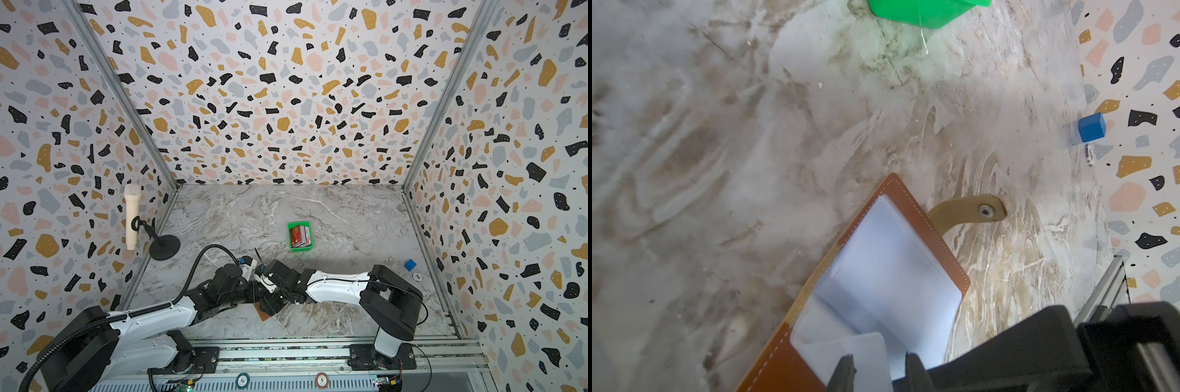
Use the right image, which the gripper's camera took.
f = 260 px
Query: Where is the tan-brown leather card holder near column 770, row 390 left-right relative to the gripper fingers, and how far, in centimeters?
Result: Estimate: 4.6 centimeters left.
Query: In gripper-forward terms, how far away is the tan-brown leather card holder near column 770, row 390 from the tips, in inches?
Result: 0.2 inches.
